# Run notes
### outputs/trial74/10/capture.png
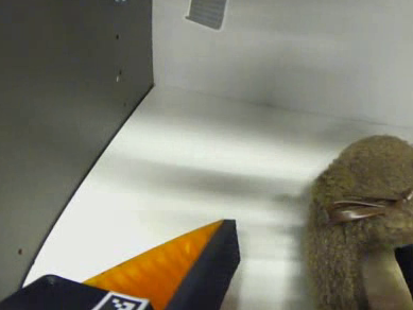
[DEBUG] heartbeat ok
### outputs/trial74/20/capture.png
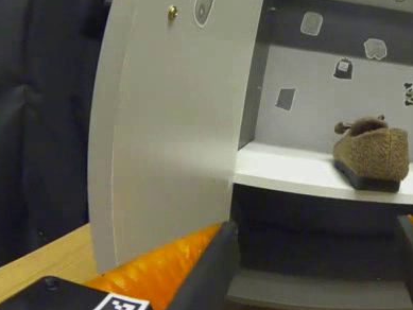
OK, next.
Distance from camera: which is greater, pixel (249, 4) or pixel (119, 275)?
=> pixel (249, 4)
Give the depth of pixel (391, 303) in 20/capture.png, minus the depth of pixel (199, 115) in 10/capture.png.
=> 13.6 cm
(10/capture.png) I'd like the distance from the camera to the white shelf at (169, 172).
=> 23.6 cm
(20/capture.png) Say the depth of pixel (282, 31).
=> 59.2 cm
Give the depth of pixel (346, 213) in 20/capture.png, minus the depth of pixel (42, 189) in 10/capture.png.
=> 46.5 cm
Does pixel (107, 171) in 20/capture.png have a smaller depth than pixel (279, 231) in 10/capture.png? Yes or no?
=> yes
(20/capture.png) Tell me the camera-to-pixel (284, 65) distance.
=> 61.1 cm
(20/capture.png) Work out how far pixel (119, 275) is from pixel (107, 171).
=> 5.3 cm
